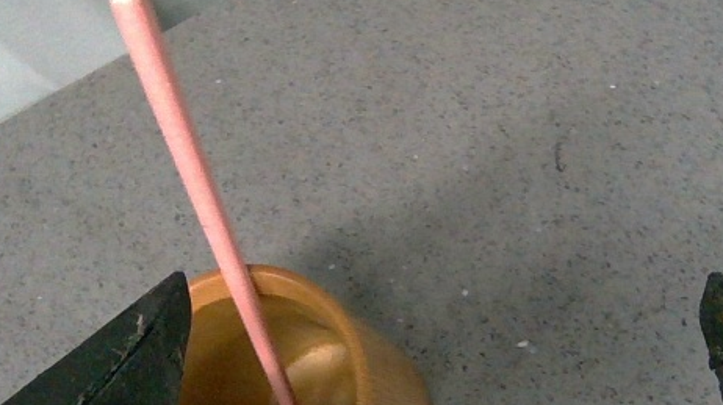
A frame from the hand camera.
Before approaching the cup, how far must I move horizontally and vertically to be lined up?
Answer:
Left 1.2 cm; down 7.5 cm
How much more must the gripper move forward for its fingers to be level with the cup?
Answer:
~4.3 cm
